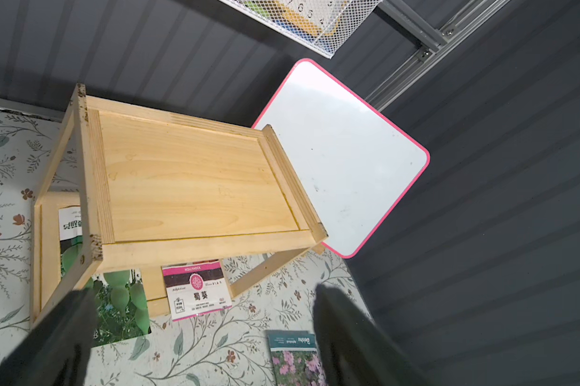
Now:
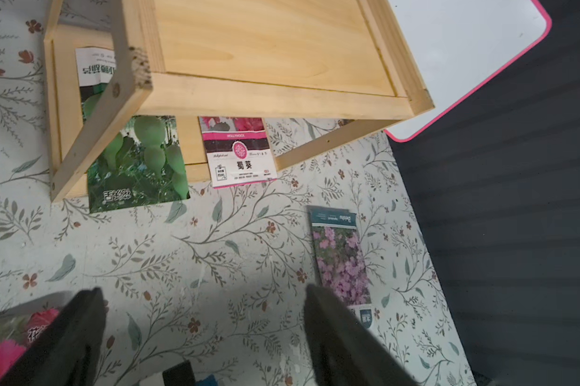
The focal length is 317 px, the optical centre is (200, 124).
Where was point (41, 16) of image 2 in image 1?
[33, 185]
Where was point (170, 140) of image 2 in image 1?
[134, 279]
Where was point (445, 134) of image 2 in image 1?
[387, 246]
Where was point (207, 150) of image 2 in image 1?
[166, 284]
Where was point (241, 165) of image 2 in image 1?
[197, 296]
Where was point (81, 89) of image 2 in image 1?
[61, 242]
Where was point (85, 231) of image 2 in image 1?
hidden
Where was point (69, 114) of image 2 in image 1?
[50, 266]
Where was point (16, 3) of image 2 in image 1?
[15, 177]
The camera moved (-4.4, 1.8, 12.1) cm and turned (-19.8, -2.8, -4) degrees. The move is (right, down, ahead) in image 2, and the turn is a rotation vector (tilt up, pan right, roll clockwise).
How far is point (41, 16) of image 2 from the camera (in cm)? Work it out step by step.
In image 1: (33, 185)
Lens distortion: small, but non-square pixels can throw off triangulation
Depth by eye: about 37.0 cm
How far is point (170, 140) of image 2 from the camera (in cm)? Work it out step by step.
In image 1: (134, 279)
Lens distortion: small, but non-square pixels can throw off triangulation
Depth by eye: about 37.5 cm
